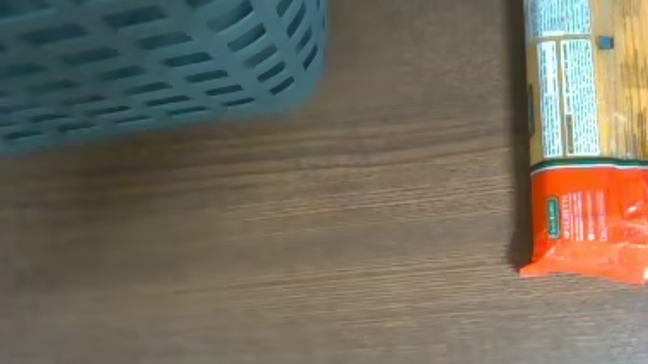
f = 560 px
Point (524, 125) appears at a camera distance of 35.4 cm.
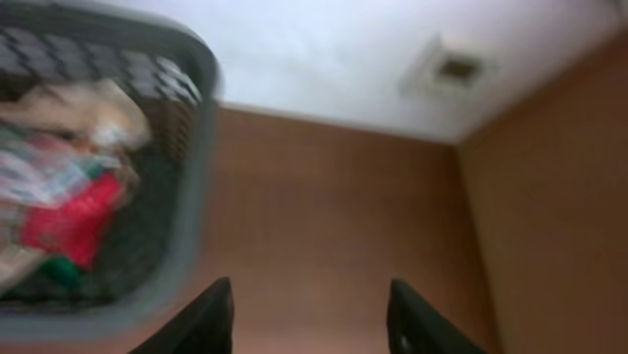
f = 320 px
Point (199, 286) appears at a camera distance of 49.6 cm.
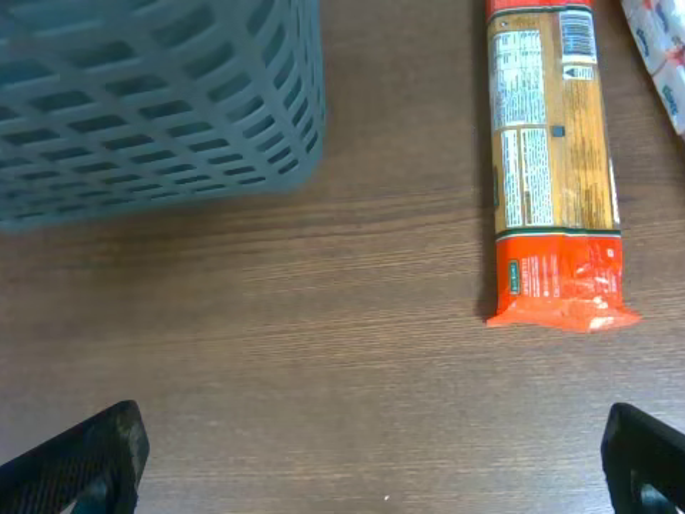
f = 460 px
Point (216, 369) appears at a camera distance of 37.3 cm.
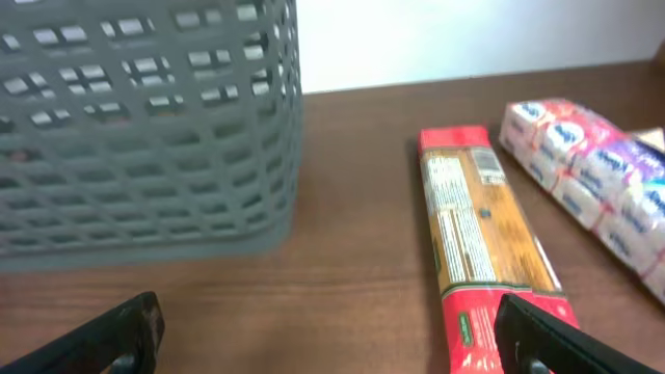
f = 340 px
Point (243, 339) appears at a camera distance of 26.3 cm.
